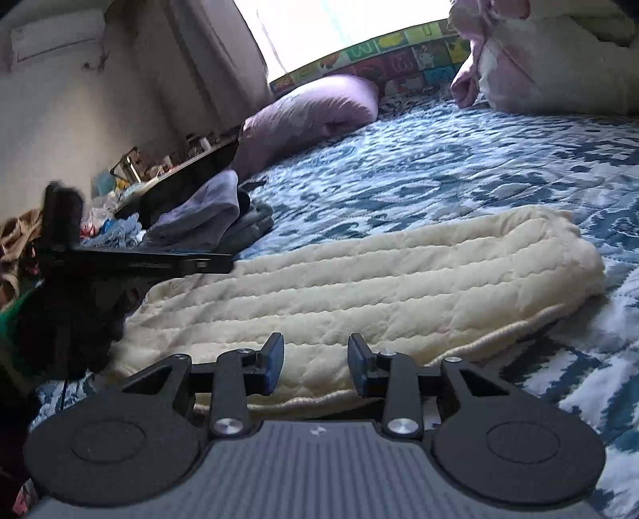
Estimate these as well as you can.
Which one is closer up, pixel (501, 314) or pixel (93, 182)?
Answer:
pixel (501, 314)
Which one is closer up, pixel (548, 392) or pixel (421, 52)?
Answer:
pixel (548, 392)
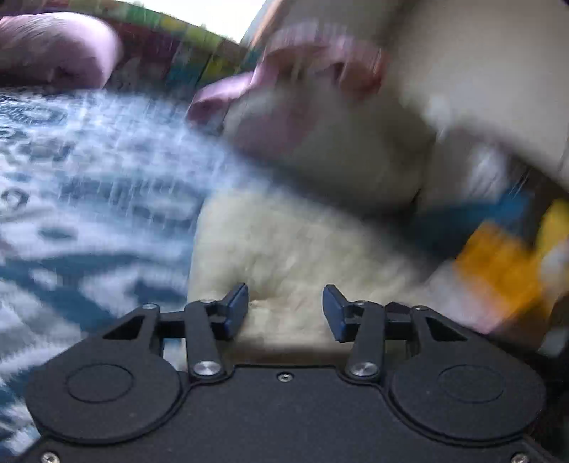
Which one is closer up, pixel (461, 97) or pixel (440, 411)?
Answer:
pixel (440, 411)
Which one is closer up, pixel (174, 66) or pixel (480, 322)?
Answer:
pixel (480, 322)
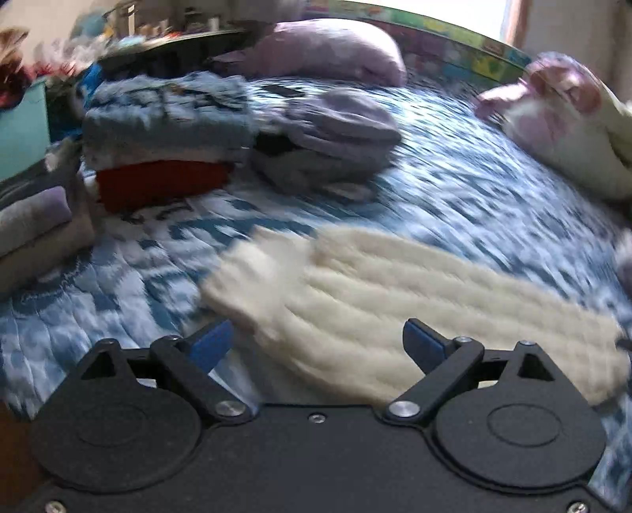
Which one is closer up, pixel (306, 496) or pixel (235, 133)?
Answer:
pixel (306, 496)
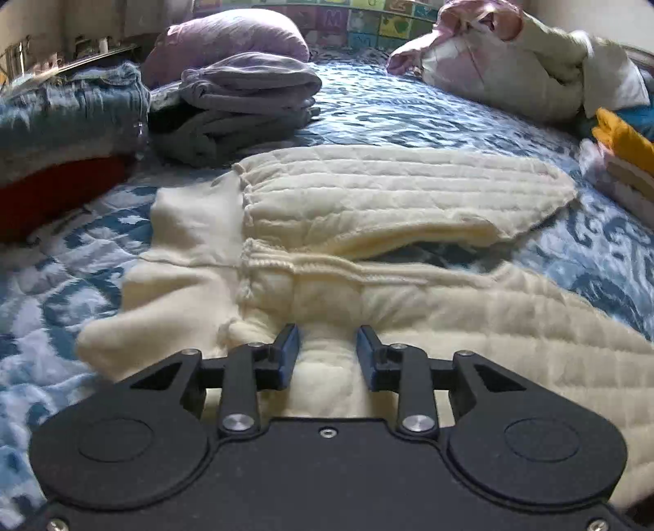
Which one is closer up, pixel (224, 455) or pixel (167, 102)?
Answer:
pixel (224, 455)
